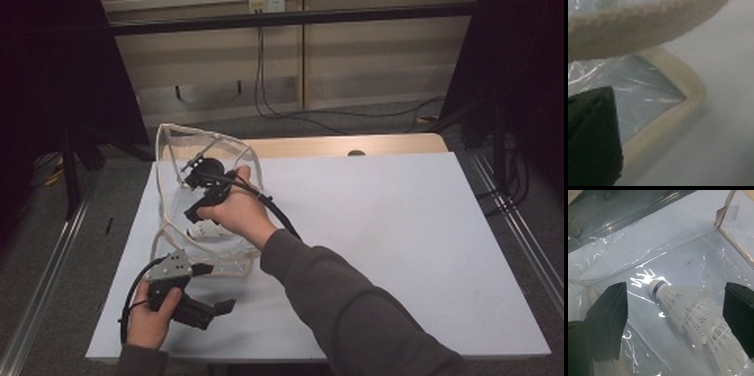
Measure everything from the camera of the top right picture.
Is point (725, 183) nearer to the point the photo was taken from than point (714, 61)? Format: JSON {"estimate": true}
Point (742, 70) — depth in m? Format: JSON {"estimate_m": 0.193}
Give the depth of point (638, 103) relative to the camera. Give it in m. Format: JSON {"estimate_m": 0.179}
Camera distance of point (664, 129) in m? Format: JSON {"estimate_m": 0.164}
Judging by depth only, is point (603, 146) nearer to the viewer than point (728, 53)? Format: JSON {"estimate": true}
